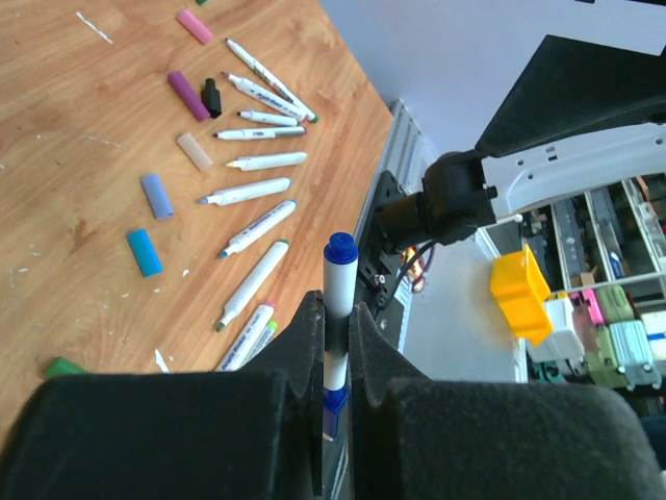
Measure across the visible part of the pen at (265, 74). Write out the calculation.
True size ≈ 12.8 cm
Endpoints: (226, 40), (317, 120)
Size in pixels = √((317 − 226)² + (120 − 40)²) = 121 px
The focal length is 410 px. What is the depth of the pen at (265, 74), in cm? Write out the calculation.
Distance from the camera = focal length × true size ÷ size in pixels = 410 × 12.8 ÷ 121 = 43.4 cm
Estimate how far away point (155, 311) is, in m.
0.27
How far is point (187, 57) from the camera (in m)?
0.35
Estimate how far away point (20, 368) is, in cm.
20.3
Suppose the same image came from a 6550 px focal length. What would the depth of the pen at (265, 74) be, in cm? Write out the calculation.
Distance from the camera = focal length × true size ÷ size in pixels = 6550 × 12.8 ÷ 121 = 692.9 cm
